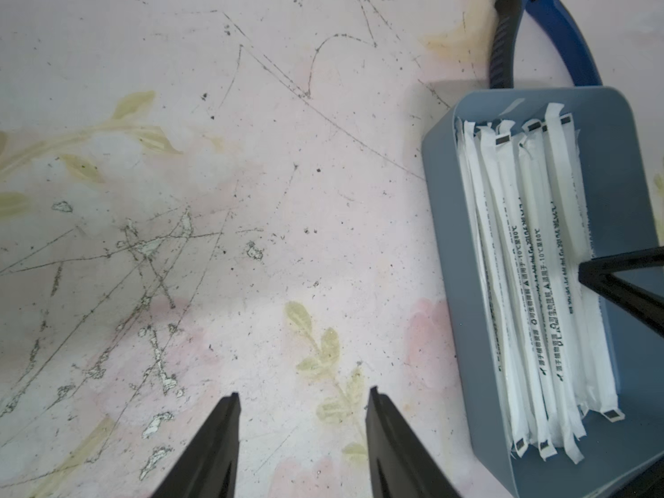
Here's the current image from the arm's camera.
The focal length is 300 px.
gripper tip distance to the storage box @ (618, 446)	29.3 cm
